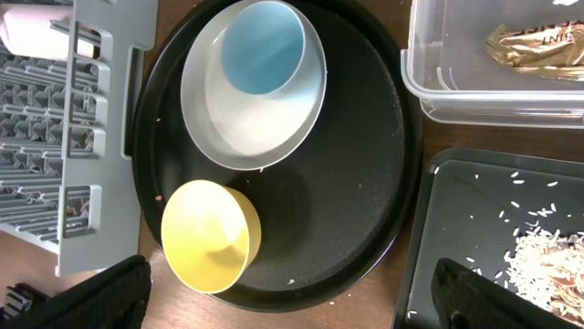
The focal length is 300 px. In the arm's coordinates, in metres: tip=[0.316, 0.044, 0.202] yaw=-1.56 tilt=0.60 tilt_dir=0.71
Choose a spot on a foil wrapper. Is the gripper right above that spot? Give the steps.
Foil wrapper: at (535, 46)
Spot straight below the gripper: (378, 204)
Error right in the image: about 0.117 m
Error up in the image: about 0.126 m
Image right, in the arm's axes = (cos(yaw), sin(yaw)) = (cos(-1.56), sin(-1.56)) = (0.011, -1.000)
Image up, in the arm's axes = (-sin(yaw), cos(yaw)) = (1.000, 0.011)
Move = error right * image right + error up * image up = 0.117 * (0.011, -1.000) + 0.126 * (1.000, 0.011) = (0.127, -0.116) m
Goal = tip + move = (0.316, 0.044) + (0.127, -0.116) = (0.443, -0.072) m
Distance to move = sqrt(0.127^2 + (-0.116)^2) = 0.172 m
Lined up (within 0.02 m)? 0.172 >= 0.02, so no
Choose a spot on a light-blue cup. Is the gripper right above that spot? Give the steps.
Light-blue cup: at (265, 46)
Spot straight below the gripper: (378, 204)
Error right in the image: about -0.092 m
Error up in the image: about 0.146 m
Image right, in the arm's axes = (cos(yaw), sin(yaw)) = (cos(-1.56), sin(-1.56)) = (0.011, -1.000)
Image up, in the arm's axes = (-sin(yaw), cos(yaw)) = (1.000, 0.011)
Move = error right * image right + error up * image up = -0.092 * (0.011, -1.000) + 0.146 * (1.000, 0.011) = (0.145, 0.094) m
Goal = tip + move = (0.316, 0.044) + (0.145, 0.094) = (0.461, 0.138) m
Distance to move = sqrt(0.145^2 + 0.094^2) = 0.173 m
Lined up (within 0.02 m)? 0.173 >= 0.02, so no
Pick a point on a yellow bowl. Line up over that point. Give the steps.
Yellow bowl: at (209, 235)
Spot straight below the gripper: (378, 204)
Error right in the image: about -0.201 m
Error up in the image: about -0.048 m
Image right, in the arm's axes = (cos(yaw), sin(yaw)) = (cos(-1.56), sin(-1.56)) = (0.011, -1.000)
Image up, in the arm's axes = (-sin(yaw), cos(yaw)) = (1.000, 0.011)
Move = error right * image right + error up * image up = -0.201 * (0.011, -1.000) + (-0.048) * (1.000, 0.011) = (-0.050, 0.200) m
Goal = tip + move = (0.316, 0.044) + (-0.050, 0.200) = (0.266, 0.244) m
Distance to move = sqrt((-0.050)^2 + 0.200^2) = 0.206 m
Already lined up (within 0.02 m)? 0.206 >= 0.02, so no
